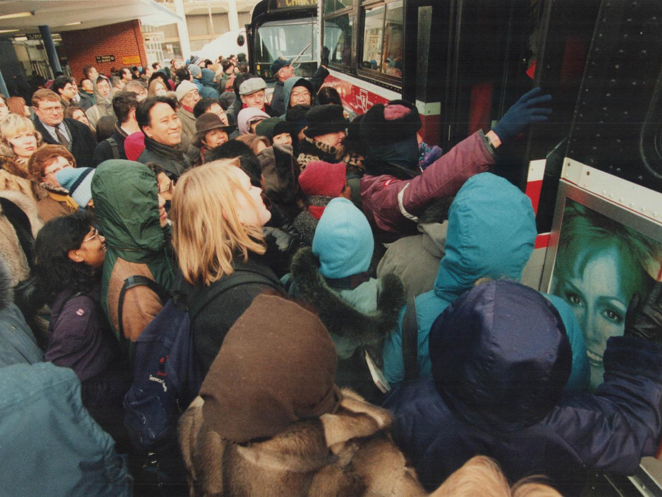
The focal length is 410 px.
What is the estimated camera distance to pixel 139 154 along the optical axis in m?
3.40

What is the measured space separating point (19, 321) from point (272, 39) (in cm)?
915

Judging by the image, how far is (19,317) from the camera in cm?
191

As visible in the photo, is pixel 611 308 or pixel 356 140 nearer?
pixel 611 308

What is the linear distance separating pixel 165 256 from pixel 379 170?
1228 millimetres

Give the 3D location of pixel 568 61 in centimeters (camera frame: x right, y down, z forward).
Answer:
(98, -77, 169)

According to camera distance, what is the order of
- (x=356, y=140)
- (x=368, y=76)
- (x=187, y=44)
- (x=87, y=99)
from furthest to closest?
(x=187, y=44), (x=87, y=99), (x=368, y=76), (x=356, y=140)

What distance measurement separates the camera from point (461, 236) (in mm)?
1402

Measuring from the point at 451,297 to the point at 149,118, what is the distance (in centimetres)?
267

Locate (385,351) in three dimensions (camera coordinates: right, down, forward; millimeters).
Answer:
(212, 399, 1600)

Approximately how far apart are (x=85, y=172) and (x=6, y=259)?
69 centimetres

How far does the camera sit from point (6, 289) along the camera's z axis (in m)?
1.85

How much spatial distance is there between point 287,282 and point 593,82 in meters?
1.52

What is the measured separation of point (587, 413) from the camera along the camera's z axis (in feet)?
3.91

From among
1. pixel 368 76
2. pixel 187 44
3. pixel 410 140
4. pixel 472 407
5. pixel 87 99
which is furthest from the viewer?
pixel 187 44

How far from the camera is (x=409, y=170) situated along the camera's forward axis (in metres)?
2.19

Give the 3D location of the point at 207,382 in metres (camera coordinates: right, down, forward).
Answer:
(-0.31, 0.33, 1.02)

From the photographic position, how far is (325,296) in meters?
1.60

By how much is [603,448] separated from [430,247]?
0.90 meters

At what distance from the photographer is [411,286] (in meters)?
1.77

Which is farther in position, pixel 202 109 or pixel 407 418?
pixel 202 109

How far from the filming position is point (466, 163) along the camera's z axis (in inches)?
67.1

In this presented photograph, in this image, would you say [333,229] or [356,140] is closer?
[333,229]
